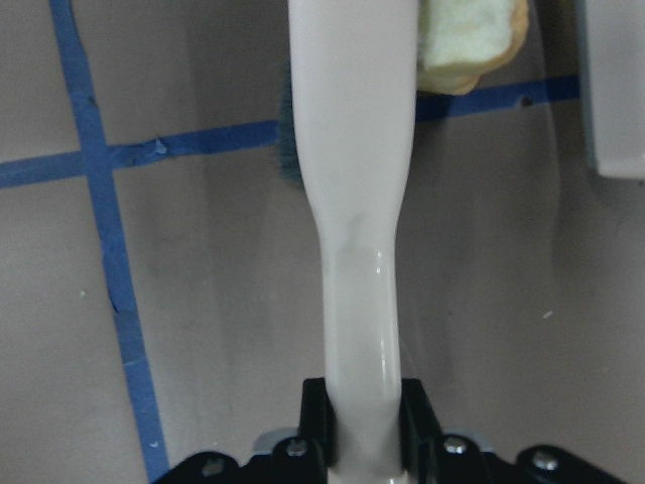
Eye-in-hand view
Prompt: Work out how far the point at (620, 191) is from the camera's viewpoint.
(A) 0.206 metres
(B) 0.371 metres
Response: A

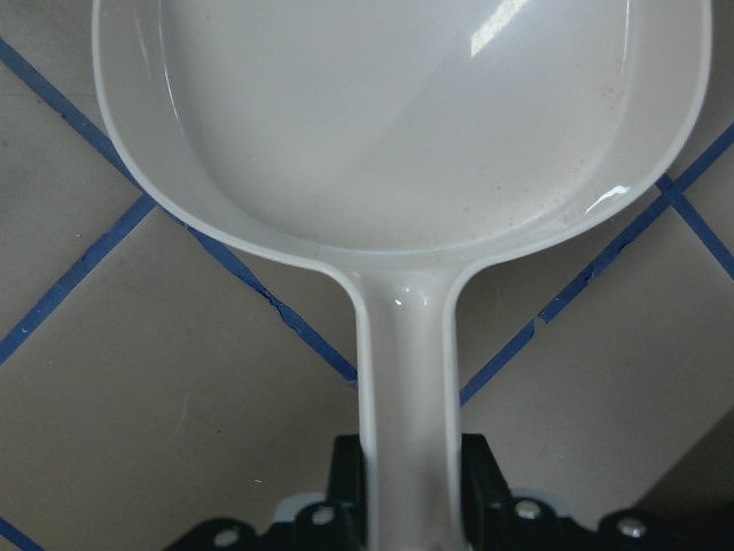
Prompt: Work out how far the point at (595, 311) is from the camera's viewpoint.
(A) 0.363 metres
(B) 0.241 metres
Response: A

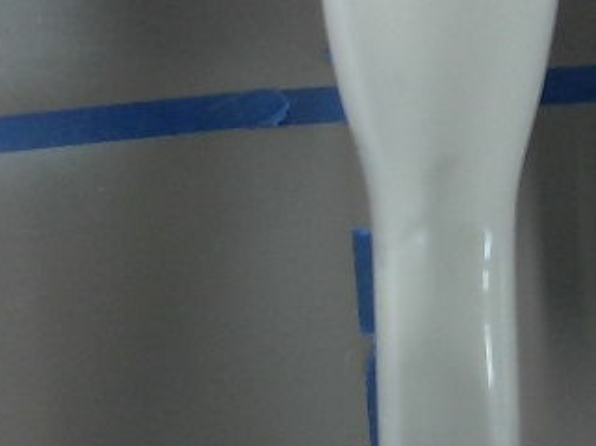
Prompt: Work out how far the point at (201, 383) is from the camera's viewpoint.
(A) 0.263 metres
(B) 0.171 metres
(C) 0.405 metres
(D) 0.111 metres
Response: A

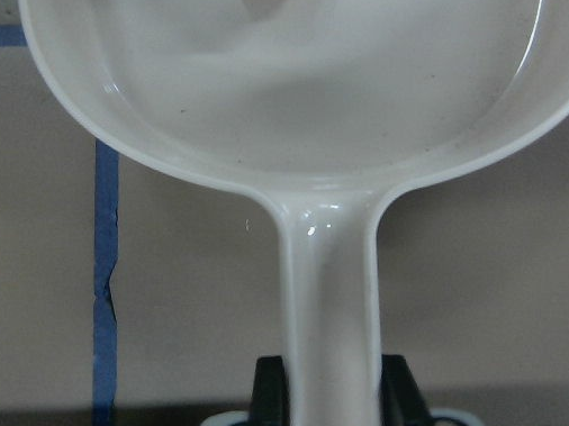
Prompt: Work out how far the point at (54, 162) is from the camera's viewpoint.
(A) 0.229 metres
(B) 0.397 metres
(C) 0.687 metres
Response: A

